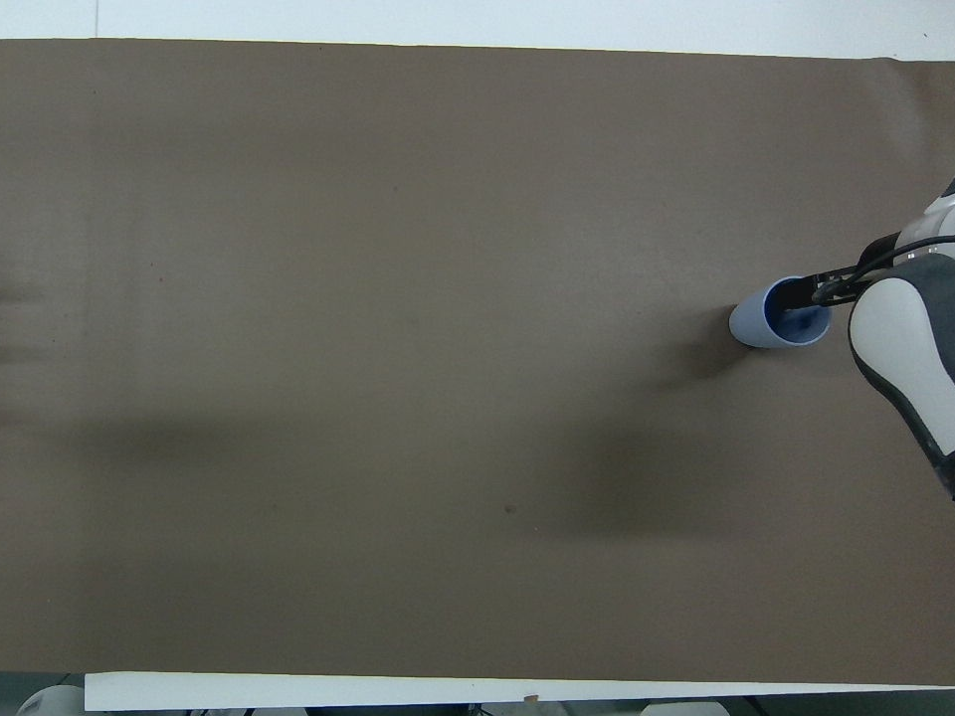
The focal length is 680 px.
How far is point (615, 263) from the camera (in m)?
0.86
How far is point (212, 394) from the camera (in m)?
0.85
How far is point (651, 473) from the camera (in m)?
0.84
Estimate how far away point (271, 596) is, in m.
0.82
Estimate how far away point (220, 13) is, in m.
0.89
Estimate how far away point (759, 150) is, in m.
0.88
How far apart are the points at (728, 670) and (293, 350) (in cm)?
65.8
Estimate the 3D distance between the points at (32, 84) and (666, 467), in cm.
94.9
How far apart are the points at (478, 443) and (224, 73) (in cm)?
57.9
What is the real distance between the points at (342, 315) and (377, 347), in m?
0.06
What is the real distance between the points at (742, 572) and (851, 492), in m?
0.17
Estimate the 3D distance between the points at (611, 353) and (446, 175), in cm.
31.0
